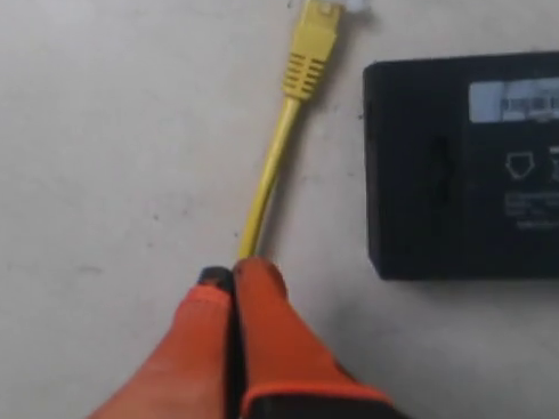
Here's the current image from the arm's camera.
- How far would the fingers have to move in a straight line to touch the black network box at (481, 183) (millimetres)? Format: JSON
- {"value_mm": 65}
